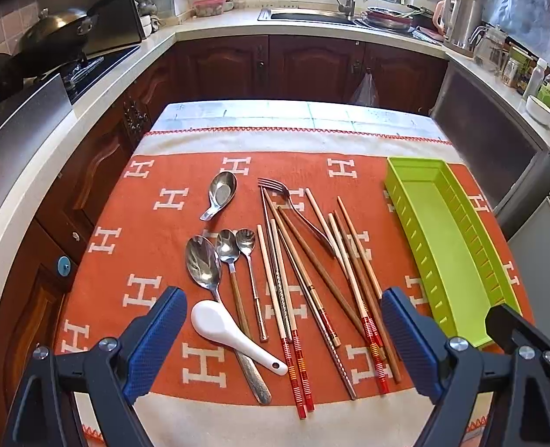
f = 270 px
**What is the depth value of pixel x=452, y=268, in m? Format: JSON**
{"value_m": 0.300}

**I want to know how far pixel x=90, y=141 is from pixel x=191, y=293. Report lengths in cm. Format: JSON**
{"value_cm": 39.5}

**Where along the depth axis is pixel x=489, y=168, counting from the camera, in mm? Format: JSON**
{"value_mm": 672}

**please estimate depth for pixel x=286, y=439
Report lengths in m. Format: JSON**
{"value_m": 0.194}

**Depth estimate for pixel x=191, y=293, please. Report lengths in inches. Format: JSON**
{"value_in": 11.2}

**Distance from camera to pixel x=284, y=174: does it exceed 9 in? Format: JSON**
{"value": true}

